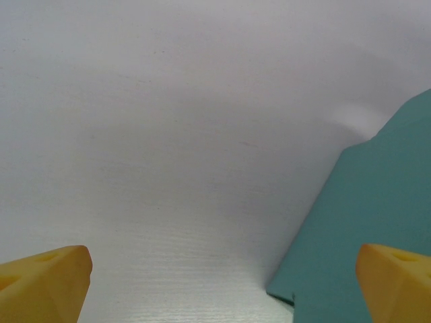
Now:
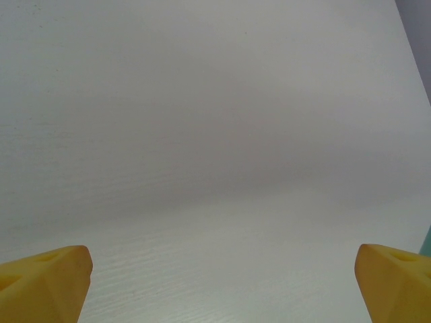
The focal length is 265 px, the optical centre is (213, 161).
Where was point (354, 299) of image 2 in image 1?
out of view
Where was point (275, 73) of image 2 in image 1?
out of view
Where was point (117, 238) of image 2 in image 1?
[310, 156]
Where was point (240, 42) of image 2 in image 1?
[419, 36]
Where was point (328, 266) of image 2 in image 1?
out of view
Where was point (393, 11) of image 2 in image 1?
out of view
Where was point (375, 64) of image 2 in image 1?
out of view
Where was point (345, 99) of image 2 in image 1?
out of view
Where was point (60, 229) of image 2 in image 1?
[278, 135]
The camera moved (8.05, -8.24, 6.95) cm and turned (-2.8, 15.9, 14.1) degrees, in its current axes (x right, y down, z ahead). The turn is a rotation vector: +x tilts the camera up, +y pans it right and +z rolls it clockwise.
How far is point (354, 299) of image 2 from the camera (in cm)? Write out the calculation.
Same point in image 1: out of view, so can't triangulate
Depth by eye ~ 28.5 cm
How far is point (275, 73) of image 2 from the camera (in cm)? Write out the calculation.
Same point in image 1: out of view, so can't triangulate
Depth by eye ~ 31.3 cm
